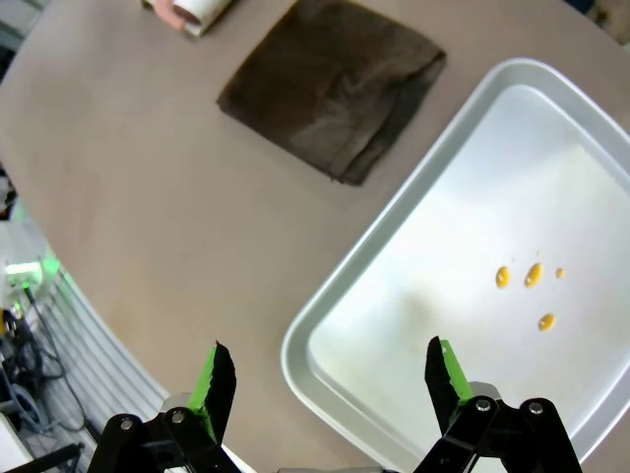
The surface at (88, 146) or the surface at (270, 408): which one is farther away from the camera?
the surface at (88, 146)

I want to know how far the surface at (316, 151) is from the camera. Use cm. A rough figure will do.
~30cm

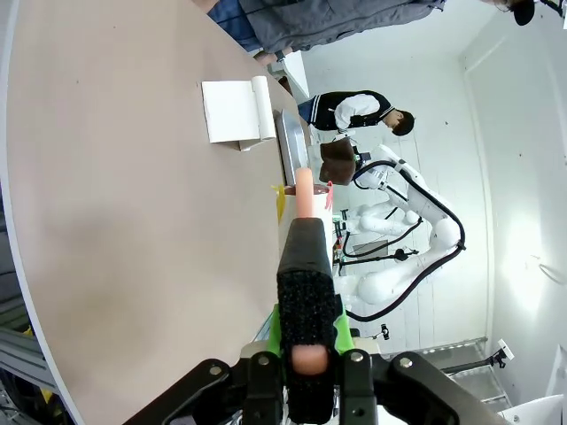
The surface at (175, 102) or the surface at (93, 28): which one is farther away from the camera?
the surface at (175, 102)

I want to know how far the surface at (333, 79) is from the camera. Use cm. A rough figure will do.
~353cm

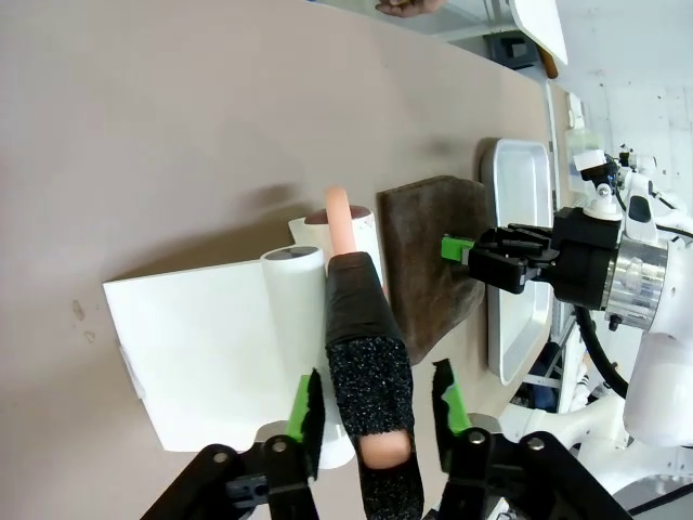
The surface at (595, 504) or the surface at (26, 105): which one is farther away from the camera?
the surface at (26, 105)

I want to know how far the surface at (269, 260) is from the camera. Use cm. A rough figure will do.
~15cm

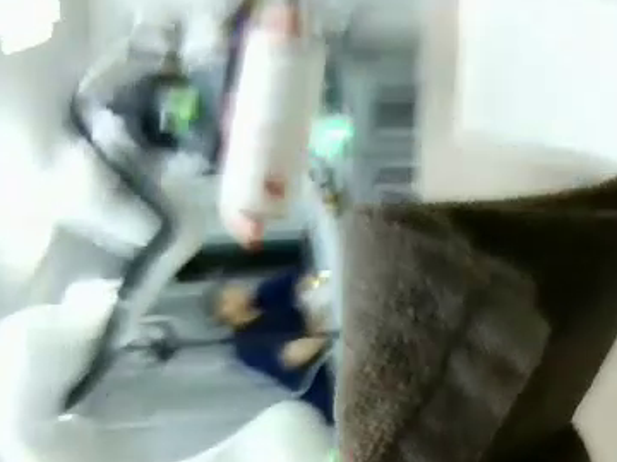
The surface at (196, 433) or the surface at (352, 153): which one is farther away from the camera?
the surface at (196, 433)

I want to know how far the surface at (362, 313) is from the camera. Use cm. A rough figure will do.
~12cm

